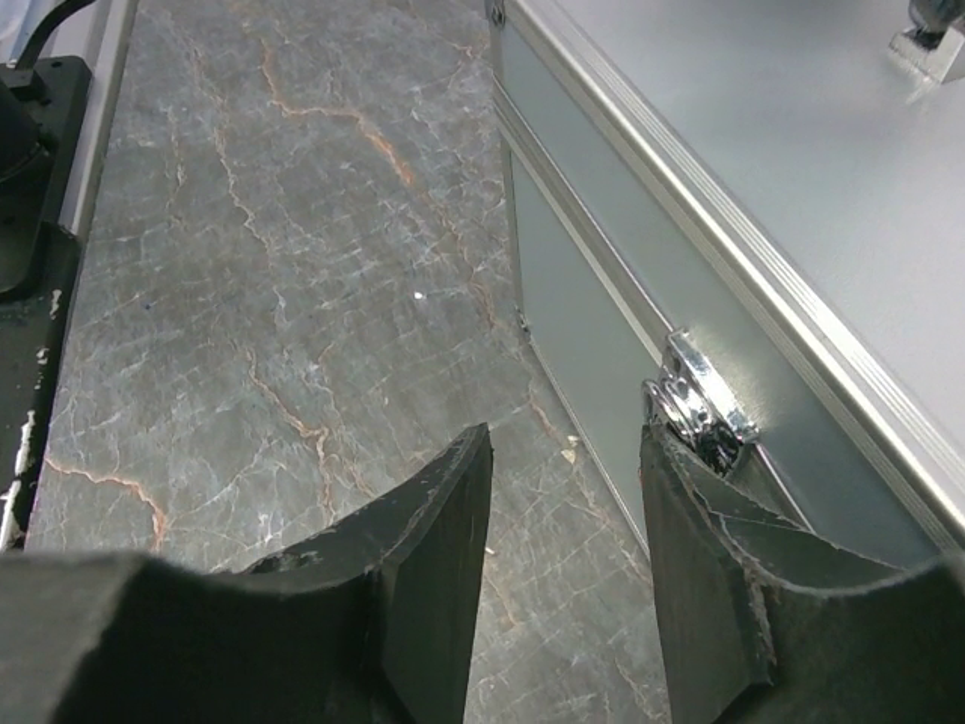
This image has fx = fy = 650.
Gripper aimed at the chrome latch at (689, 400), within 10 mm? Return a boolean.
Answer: false
